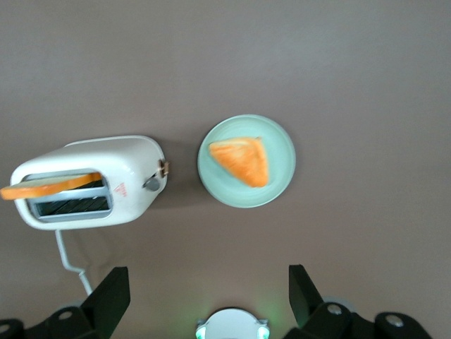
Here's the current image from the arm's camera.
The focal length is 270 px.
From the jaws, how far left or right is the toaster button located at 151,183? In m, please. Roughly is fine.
0.12m left

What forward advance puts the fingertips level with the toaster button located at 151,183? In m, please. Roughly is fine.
0.30m

